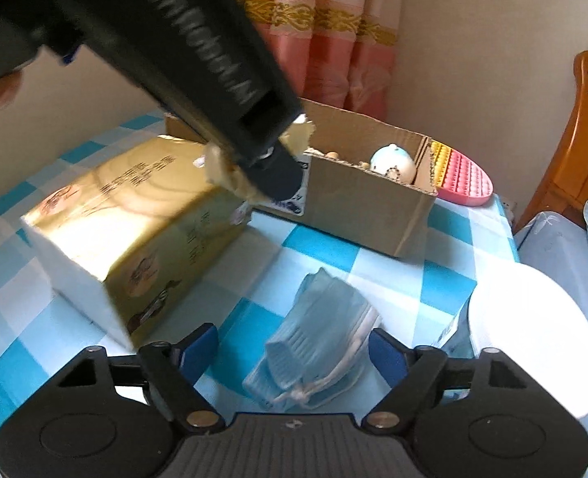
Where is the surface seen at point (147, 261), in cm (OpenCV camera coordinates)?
(-6.7, 1.0, 12.8)

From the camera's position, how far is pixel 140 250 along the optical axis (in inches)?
4.86

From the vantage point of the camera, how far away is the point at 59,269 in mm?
125

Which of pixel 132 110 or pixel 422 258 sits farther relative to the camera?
pixel 132 110

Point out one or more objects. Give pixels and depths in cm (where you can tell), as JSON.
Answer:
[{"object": "cream cloth", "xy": [299, 136], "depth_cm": 15.4}, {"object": "white lid", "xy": [534, 339], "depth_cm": 10.0}, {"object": "gold tissue pack", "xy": [140, 224], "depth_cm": 13.2}, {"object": "folded blue face mask", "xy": [316, 330]}]

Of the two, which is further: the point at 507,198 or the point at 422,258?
the point at 507,198

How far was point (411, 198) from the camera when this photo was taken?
0.196m

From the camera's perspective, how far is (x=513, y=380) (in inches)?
2.74

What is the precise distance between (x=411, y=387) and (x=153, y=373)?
0.074m

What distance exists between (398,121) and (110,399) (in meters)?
1.114

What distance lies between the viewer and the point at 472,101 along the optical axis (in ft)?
2.723

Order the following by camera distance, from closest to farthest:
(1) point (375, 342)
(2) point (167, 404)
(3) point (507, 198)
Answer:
1. (2) point (167, 404)
2. (1) point (375, 342)
3. (3) point (507, 198)

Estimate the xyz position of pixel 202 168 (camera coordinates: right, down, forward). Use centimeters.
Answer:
(-5.6, -4.4, 17.8)

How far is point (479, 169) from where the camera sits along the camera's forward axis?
41.3 cm

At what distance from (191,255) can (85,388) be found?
109mm

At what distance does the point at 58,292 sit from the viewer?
15.6cm

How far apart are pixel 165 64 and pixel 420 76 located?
107.3cm

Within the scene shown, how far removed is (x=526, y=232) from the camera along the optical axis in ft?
2.522
